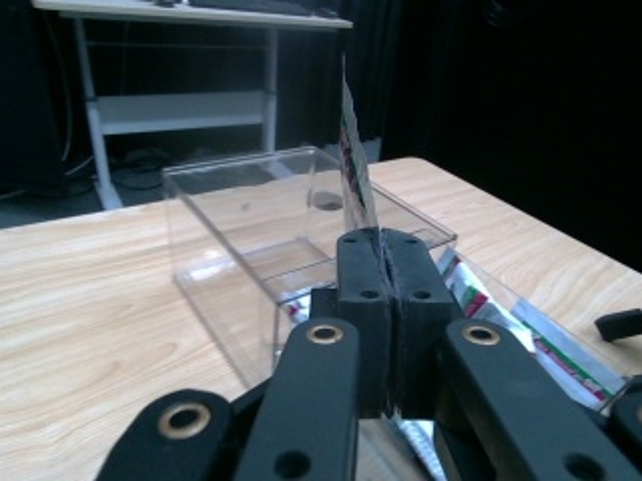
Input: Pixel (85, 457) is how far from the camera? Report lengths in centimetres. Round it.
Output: Approx. 27 cm
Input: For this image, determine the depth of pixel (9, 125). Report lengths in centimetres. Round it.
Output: Approx. 137 cm
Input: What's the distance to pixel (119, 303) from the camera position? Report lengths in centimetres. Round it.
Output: Approx. 38 cm
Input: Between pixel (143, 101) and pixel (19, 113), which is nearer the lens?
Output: Pixel (19, 113)
